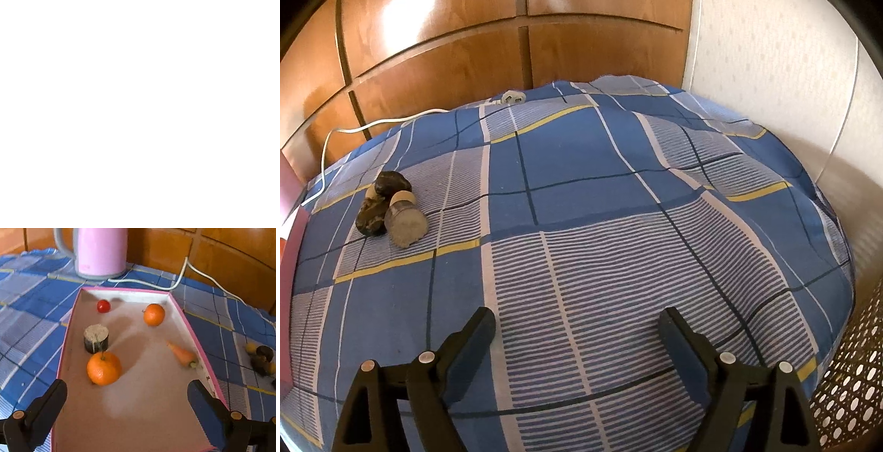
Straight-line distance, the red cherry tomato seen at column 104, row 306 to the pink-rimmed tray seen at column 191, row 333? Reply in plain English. The distance is about 15.8 cm.
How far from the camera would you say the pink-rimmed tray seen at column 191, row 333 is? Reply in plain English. About 25.2 cm.
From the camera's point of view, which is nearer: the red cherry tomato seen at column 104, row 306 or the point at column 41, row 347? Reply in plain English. The point at column 41, row 347 is closest.
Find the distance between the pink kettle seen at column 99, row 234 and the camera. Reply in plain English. It's about 31.7 cm away.
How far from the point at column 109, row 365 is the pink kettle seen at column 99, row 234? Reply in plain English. Close to 31.4 cm.
